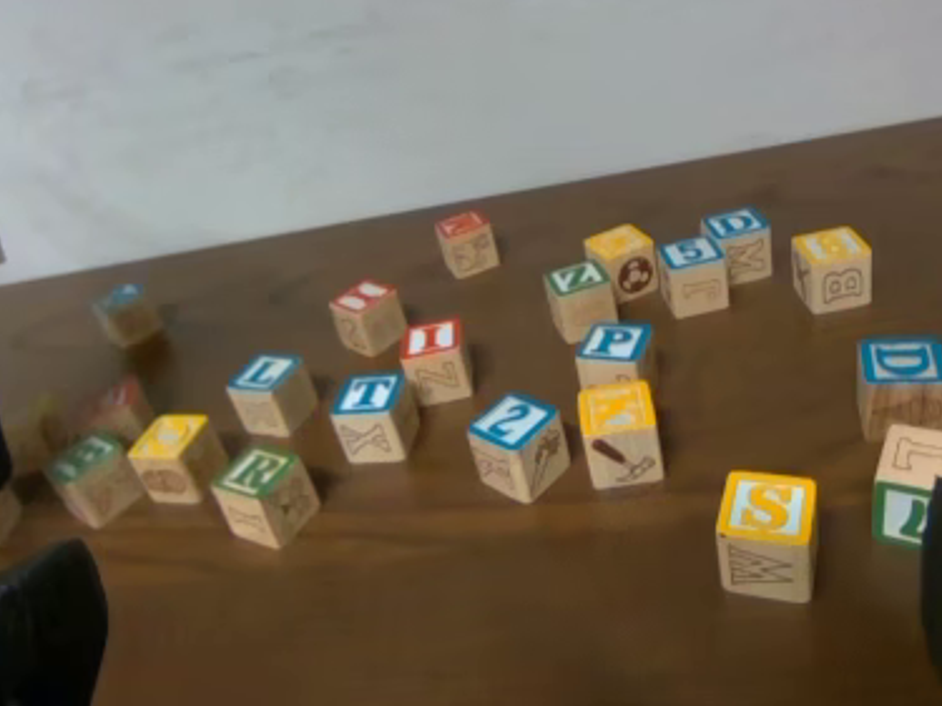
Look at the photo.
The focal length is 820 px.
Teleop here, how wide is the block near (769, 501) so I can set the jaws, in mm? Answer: 31 mm
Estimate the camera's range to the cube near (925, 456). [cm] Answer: 27.8 cm
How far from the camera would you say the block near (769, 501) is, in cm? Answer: 27.8 cm
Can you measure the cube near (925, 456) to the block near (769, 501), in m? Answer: 0.056 m
